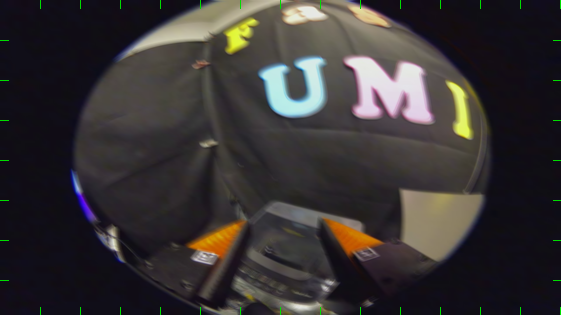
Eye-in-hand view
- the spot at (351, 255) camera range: 2.8 inches
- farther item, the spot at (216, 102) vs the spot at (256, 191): the spot at (256, 191)
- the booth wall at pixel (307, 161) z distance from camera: 26.8 inches
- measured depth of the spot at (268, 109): 26.0 inches
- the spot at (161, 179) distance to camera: 26.7 inches
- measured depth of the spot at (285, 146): 27.8 inches
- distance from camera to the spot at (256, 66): 22.1 inches
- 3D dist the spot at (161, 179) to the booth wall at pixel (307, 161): 36.3 inches
